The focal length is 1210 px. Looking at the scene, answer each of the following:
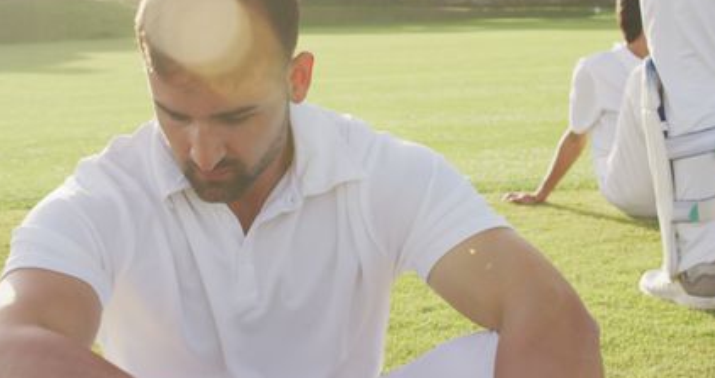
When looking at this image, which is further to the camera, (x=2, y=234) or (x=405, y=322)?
(x=2, y=234)

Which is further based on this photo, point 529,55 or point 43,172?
point 529,55

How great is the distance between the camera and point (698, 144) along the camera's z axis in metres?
4.59

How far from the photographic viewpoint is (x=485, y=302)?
2.46m

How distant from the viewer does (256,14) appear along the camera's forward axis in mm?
2537

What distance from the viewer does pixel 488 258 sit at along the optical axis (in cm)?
247

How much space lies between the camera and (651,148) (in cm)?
473

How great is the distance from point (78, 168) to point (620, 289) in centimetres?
302

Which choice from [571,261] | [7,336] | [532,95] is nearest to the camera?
[7,336]

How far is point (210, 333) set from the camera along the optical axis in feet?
8.36

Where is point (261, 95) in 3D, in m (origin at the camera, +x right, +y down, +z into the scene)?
(-0.20, -0.19, 2.50)

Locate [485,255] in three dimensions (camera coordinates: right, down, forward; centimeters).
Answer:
(26, 14, 247)

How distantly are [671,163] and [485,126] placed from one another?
6508 mm

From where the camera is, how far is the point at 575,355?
2.30 m

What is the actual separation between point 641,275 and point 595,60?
6.47 feet

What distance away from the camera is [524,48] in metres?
24.8

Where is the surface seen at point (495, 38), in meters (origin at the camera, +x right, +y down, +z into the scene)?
(3.41, -3.72, 29.70)

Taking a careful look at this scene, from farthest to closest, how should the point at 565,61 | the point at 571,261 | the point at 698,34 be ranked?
the point at 565,61, the point at 571,261, the point at 698,34

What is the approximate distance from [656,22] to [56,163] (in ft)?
19.5

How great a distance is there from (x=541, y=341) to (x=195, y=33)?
36.4 inches

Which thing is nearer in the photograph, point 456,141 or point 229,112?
point 229,112

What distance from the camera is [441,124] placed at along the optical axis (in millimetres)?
11397

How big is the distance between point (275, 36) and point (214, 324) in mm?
619
